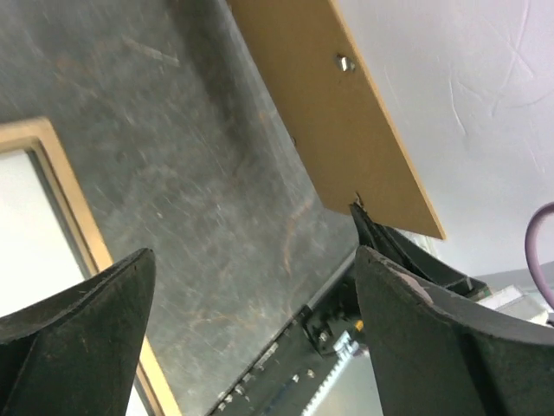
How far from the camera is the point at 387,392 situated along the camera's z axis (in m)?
0.114

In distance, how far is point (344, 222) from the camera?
2.091ft

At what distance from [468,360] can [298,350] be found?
49.1cm

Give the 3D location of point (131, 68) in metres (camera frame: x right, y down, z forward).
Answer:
(-0.161, -0.153, 0.403)

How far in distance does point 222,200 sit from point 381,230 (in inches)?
8.36

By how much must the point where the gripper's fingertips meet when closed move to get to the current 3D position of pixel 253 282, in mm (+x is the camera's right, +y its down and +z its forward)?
(-23, 79, 342)

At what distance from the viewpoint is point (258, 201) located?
20.09 inches

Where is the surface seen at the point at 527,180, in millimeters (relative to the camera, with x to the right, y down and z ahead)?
(418, -46, 642)

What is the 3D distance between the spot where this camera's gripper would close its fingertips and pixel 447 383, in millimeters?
85

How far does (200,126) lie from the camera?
0.458m

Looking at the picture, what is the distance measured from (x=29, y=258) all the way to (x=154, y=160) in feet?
0.518

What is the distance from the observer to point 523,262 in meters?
0.717

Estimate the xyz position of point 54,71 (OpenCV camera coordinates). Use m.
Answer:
(-0.216, -0.132, 0.349)

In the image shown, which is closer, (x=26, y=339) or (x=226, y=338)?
(x=26, y=339)

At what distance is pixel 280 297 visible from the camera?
52.0 cm

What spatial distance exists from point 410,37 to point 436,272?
0.494 meters

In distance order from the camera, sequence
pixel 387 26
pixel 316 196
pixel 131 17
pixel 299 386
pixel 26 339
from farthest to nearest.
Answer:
pixel 387 26, pixel 316 196, pixel 299 386, pixel 131 17, pixel 26 339

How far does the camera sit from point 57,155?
329 millimetres

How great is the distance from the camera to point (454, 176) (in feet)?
2.345

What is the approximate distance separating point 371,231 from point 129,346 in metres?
0.257

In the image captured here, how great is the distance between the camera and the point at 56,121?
0.347 m

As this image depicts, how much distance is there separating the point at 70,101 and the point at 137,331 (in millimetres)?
316

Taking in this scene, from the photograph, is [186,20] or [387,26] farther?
[387,26]

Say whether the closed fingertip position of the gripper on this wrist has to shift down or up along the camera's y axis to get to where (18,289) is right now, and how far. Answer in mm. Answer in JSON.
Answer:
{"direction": "down", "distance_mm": 52}

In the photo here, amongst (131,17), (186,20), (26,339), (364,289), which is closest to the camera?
(26,339)

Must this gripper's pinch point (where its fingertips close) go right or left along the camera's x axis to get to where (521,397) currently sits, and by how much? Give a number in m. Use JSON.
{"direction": "right", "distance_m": 0.047}

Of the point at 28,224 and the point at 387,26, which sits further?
the point at 387,26
